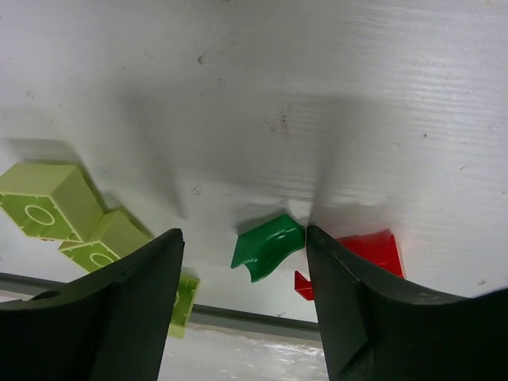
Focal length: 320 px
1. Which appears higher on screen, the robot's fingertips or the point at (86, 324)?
the robot's fingertips
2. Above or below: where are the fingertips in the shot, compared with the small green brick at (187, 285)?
above
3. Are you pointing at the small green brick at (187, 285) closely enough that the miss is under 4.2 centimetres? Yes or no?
no
